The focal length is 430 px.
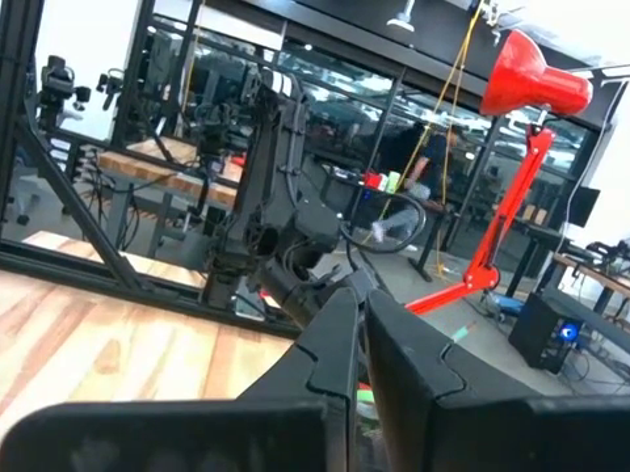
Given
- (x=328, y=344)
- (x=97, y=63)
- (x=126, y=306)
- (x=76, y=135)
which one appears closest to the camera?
(x=328, y=344)

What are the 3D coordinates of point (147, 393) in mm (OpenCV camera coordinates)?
(-199, 188, 514)

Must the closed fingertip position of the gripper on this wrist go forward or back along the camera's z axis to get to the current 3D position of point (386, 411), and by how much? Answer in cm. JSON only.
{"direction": "back", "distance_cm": 2.2}

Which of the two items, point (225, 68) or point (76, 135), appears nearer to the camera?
point (76, 135)

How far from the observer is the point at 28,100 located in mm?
621

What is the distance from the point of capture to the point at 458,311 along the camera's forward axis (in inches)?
148.61

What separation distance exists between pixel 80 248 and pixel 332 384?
0.85 meters

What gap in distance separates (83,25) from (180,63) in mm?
734

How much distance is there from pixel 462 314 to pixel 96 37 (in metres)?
3.76

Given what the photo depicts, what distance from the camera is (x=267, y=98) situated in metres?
0.62

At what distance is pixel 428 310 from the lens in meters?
0.69

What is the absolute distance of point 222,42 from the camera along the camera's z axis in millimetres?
4400

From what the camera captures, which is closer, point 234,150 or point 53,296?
point 53,296

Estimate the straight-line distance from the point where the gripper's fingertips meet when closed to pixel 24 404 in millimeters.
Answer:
486

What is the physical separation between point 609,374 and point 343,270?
358.9cm

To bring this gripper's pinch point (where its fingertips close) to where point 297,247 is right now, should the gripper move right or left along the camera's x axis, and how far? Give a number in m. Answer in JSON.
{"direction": "left", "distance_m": 0.034}

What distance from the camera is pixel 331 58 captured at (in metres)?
4.46

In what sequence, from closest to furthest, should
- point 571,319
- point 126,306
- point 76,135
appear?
1. point 126,306
2. point 76,135
3. point 571,319

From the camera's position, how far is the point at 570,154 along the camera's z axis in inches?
179.66

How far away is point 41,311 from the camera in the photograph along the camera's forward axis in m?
0.60

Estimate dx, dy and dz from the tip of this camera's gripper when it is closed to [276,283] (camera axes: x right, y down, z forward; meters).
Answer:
(-0.060, 0.039, 0.402)

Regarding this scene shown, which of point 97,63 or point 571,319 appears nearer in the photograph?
point 571,319

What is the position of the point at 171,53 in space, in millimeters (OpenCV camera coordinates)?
(-1207, -1541, 3615)

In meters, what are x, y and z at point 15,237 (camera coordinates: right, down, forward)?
(-0.513, 0.003, 0.744)

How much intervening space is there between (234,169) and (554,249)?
2.87m

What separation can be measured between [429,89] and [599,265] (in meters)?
2.41

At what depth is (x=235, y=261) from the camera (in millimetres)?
699
